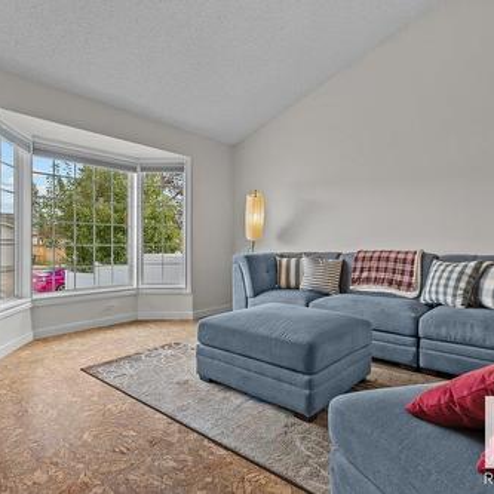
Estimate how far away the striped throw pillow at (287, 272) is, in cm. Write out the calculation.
Edge pixels: (288, 256), (288, 289)
Actual size ≈ 35.5 cm
Size in pixels = 289 - 256 = 33 px
Focal length ≈ 370 px
Distance = focal length × actual size / size in pixels = 370 × 35.5 / 33 = 398.0 cm
